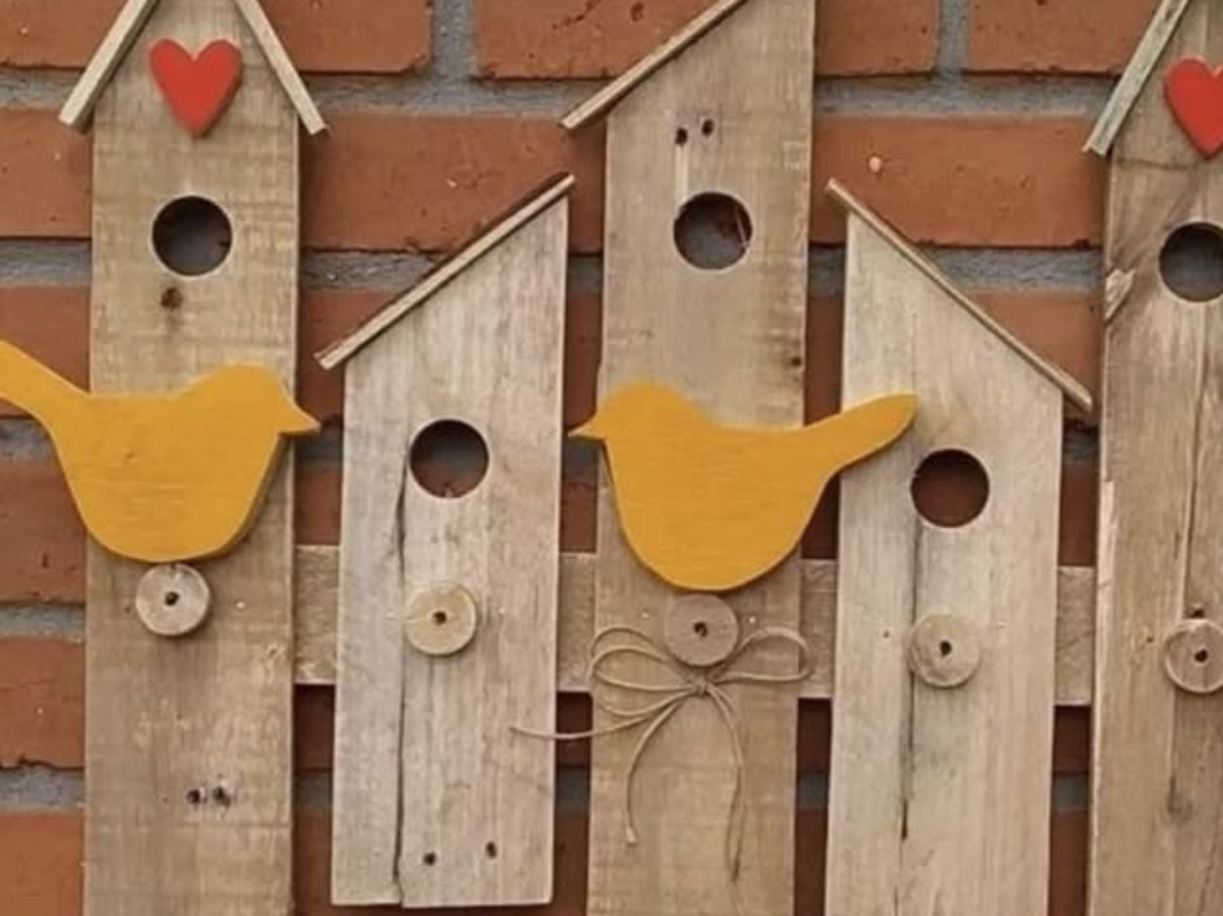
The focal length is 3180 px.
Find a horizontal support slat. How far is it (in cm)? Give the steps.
Location: (582, 626)
Edge pixels: (294, 615), (1089, 638)
Apparent size = sqrt((1089 - 294)^2 + (638 - 615)^2) = 795 px
True size ≈ 36.2 cm
Depth = focal length * true size / apparent size = 3180 * 36.2 / 795 = 144.8 cm
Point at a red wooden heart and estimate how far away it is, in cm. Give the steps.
Location: (1210, 100)
Edge pixels: (1202, 60), (1210, 156)
Apparent size = sqrt((1210 - 1202)^2 + (156 - 60)^2) = 96 px
True size ≈ 4.3 cm
Depth = focal length * true size / apparent size = 3180 * 4.3 / 96 = 142.4 cm
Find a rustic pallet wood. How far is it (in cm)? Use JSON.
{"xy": [1193, 557], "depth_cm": 143.8}
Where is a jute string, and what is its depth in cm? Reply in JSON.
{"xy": [667, 705], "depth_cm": 144.2}
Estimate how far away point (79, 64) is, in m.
1.460
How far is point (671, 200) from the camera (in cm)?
143.8
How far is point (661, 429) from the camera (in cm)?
142.9
